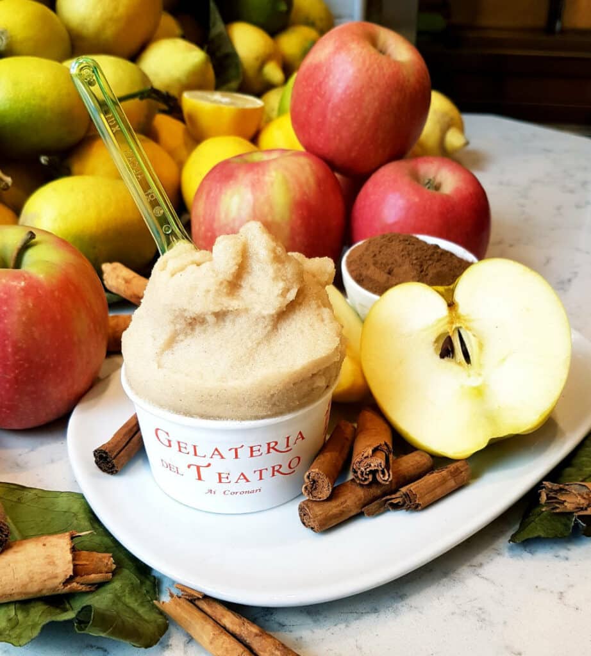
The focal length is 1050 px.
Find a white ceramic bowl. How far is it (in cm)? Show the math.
Position in the image: (231, 455)
Opposite edges: (146, 453), (314, 457)
Size in the image = sqrt((314 - 146)**2 + (457 - 453)**2) = 168 px
Actual size ~ 5.9 cm
Distance from the camera = focal length * actual size / size in the image = 1050 * 5.9 / 168 = 36.9 cm
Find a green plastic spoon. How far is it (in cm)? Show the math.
Position in the image: (127, 154)
Opposite edges: (77, 59), (174, 244)
Size in the image = sqrt((174 - 77)**2 + (244 - 59)**2) = 209 px
Actual size ~ 8.3 cm
Distance from the camera = focal length * actual size / size in the image = 1050 * 8.3 / 209 = 41.7 cm
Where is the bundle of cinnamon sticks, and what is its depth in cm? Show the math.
Position in the image: (372, 476)
Opposite edges: (303, 485), (467, 464)
Size in the image = sqrt((467 - 303)**2 + (485 - 464)**2) = 165 px
Actual size ~ 6.0 cm
Distance from the camera = focal length * actual size / size in the image = 1050 * 6.0 / 165 = 38.2 cm
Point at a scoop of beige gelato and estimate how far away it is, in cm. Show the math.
Position in the image: (234, 330)
Opposite edges: (124, 352), (331, 310)
Size in the image = sqrt((331 - 124)**2 + (352 - 310)**2) = 211 px
Actual size ~ 7.3 cm
Distance from the camera = focal length * actual size / size in the image = 1050 * 7.3 / 211 = 36.3 cm
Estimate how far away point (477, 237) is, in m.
0.548
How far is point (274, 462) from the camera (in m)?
0.372
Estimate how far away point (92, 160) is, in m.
0.562
